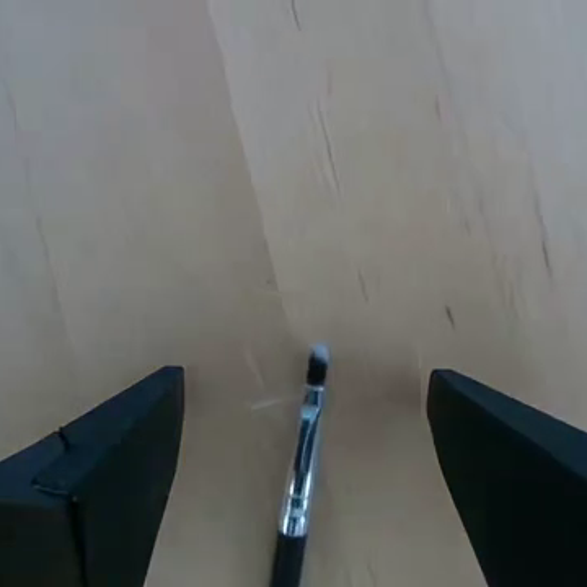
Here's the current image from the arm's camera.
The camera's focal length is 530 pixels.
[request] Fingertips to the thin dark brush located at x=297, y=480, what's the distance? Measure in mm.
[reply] 20
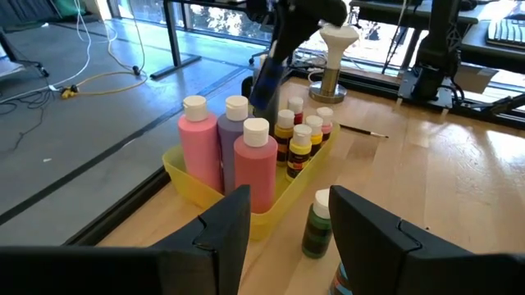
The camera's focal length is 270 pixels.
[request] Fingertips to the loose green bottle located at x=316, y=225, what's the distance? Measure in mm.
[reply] 211
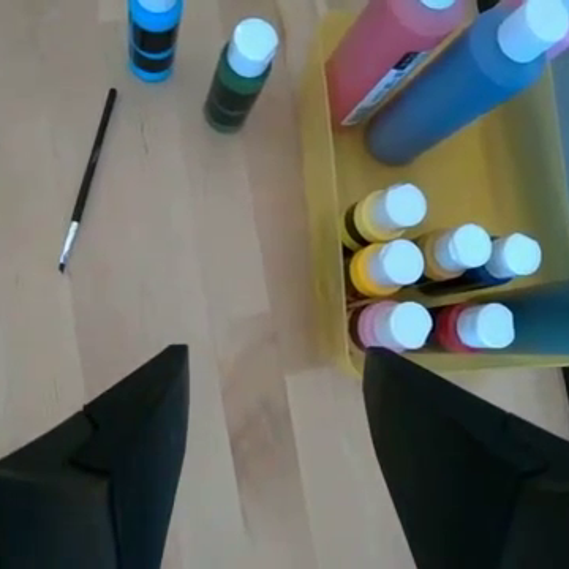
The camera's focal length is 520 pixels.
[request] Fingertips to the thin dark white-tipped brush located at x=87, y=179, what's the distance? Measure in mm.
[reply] 295
